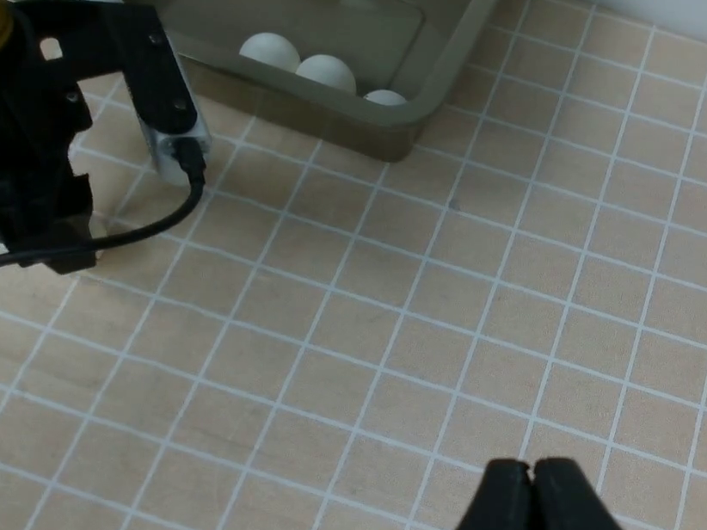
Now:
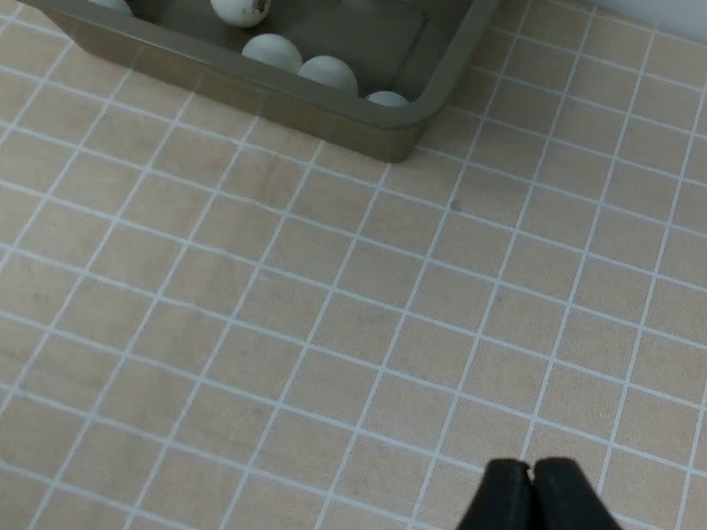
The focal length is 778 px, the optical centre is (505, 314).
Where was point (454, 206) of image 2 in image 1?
[453, 205]
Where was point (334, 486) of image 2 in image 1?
[332, 486]
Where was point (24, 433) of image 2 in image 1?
[21, 433]
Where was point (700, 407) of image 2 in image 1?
[699, 406]
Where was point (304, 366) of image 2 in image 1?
[301, 366]
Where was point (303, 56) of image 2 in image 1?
[301, 55]
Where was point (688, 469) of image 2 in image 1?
[687, 468]
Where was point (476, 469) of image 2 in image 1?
[475, 469]
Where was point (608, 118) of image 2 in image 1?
[607, 116]
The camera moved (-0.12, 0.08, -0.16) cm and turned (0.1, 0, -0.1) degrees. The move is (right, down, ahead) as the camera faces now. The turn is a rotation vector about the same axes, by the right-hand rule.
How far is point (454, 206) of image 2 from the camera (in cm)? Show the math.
In image 1: (453, 205)
Lens distortion: small
With the camera's turn undone = (453, 205) rotated by (-0.1, 0, 0.1) degrees = (453, 206)
Parallax in x = 453 - 454 = -1 px, too small to triangulate
Depth: about 51.7 cm
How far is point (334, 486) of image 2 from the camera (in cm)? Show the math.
In image 1: (332, 486)
Lens distortion: small
With the camera's turn undone = (332, 486) rotated by (-0.1, 0, 0.1) degrees = (332, 487)
Parallax in x = 332 - 334 = -2 px, too small to triangulate
Depth: about 44.0 cm
